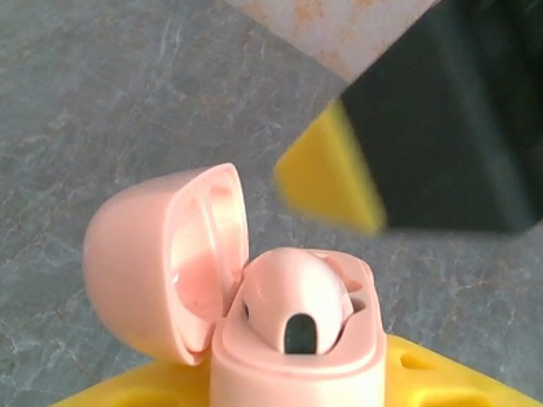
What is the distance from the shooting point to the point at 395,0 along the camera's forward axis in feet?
2.180

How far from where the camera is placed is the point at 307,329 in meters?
0.058

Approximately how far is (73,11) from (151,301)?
61.5 cm

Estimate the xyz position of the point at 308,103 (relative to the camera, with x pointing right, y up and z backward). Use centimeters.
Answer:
(4.3, 11.6, -62.0)

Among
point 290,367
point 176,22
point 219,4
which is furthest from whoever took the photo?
point 219,4

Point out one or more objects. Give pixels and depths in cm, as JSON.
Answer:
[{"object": "open pale pink charging case", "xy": [298, 387], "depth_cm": 5.4}]

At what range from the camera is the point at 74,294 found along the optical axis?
36.3 centimetres

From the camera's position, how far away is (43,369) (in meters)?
0.325

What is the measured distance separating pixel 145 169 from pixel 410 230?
357 mm

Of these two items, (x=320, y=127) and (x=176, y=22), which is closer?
(x=320, y=127)

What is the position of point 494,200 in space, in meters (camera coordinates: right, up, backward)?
(0.053, 0.001, -0.126)

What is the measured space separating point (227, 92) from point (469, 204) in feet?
1.569

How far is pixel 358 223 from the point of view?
139mm

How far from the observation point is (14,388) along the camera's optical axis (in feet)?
1.027

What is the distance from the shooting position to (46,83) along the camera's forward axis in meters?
0.495

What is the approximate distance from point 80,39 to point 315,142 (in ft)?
1.625

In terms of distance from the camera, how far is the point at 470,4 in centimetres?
12.4

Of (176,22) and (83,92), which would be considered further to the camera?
(176,22)
